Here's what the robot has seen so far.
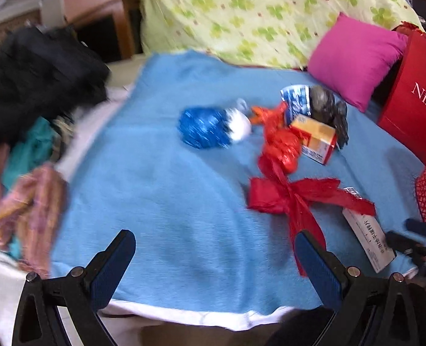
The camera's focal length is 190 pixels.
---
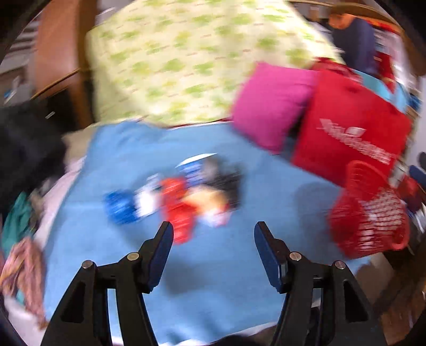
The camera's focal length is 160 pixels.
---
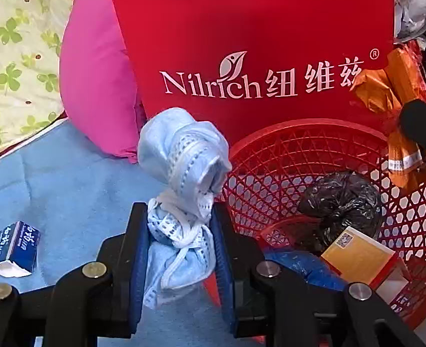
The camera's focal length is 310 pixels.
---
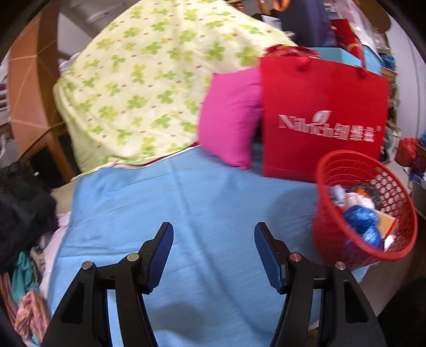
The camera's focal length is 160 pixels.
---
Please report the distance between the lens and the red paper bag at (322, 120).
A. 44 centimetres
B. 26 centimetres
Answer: B
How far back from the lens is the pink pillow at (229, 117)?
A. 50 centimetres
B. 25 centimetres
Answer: A
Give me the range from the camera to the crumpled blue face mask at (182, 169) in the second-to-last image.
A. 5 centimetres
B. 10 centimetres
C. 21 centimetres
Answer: B
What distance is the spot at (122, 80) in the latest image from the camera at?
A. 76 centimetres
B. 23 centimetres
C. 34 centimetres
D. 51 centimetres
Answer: A
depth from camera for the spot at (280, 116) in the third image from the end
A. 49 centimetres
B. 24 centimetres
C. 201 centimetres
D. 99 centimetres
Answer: A
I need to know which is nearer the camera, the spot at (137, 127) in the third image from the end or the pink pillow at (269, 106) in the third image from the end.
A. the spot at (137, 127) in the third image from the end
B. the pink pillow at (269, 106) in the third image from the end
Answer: B
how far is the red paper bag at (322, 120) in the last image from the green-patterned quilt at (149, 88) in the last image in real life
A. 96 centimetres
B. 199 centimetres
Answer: A
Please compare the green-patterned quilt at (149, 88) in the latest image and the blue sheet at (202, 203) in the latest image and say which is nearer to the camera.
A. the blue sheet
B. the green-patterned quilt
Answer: A
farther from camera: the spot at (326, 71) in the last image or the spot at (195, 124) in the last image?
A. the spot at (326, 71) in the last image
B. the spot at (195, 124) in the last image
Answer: B
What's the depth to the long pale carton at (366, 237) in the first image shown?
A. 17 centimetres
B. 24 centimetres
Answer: A
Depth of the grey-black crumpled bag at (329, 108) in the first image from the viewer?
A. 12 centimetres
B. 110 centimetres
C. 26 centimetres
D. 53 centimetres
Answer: C
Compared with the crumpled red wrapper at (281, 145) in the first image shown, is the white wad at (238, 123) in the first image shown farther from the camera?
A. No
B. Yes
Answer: B
